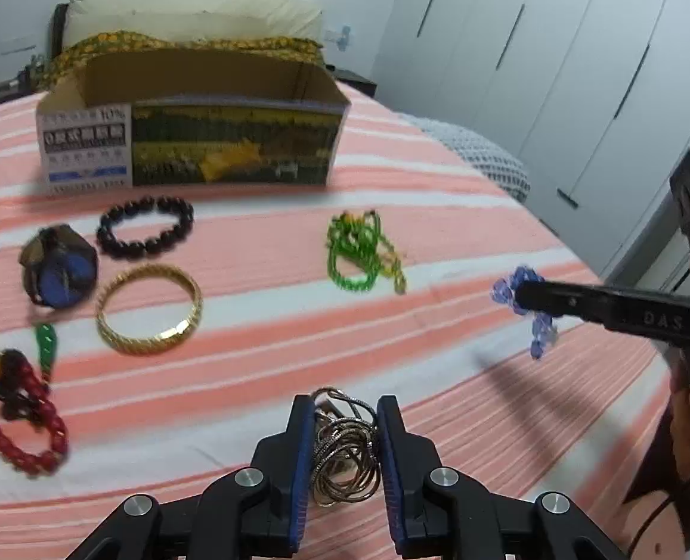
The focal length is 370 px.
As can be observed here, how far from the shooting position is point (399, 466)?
0.083 meters

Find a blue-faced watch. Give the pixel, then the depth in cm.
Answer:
(60,270), 16.4 cm

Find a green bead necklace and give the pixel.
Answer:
(361, 255)

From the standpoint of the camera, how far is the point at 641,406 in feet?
0.823

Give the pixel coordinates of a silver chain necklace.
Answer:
(346,464)

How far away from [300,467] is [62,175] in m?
0.315

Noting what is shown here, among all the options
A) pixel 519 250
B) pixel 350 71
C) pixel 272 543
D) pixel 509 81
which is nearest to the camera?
pixel 272 543

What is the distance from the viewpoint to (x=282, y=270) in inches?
10.06

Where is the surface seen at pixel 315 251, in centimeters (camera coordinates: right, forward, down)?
(-2.3, 28.1, -2.2)

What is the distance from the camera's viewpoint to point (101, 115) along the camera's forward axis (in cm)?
22.4

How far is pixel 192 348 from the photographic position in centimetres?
18.8

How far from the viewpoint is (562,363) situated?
26.4cm

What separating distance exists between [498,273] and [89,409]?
0.343m

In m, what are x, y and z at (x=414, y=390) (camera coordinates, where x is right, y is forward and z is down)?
(0.041, 0.208, 0.065)

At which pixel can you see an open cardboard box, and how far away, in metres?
(194, 142), 0.277 metres

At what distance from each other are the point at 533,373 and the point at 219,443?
0.222 metres

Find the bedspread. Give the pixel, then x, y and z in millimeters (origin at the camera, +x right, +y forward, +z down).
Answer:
[287,336], at (-34, 213, 33)

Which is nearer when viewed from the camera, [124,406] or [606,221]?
[124,406]

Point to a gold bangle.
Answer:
(149, 309)

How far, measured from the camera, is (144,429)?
14.6cm

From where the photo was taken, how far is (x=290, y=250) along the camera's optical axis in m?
0.274

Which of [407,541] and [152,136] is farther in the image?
[152,136]

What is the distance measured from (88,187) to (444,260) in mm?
327
